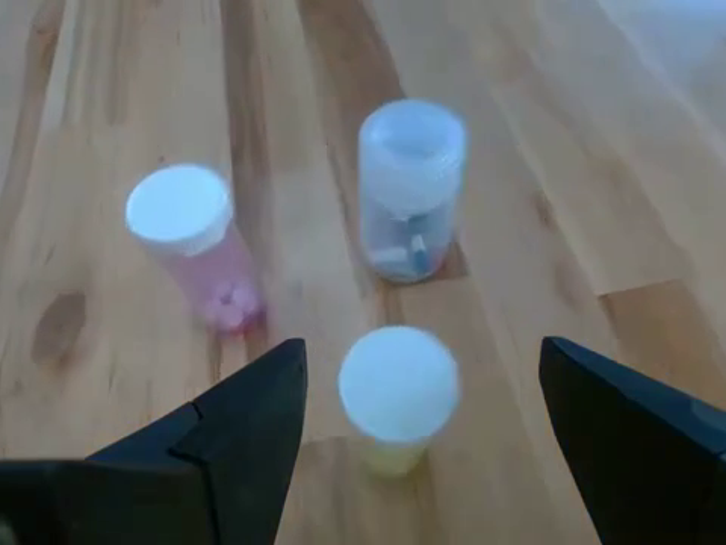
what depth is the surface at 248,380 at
Its depth is about 8 cm.
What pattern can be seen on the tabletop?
Wood grain with a dark knot
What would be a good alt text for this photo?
Three small bottles stand on a wooden surface in front of a gripper's open black fingers.
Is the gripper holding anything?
No, its black fingers are open and don't appear to be gripping anything.
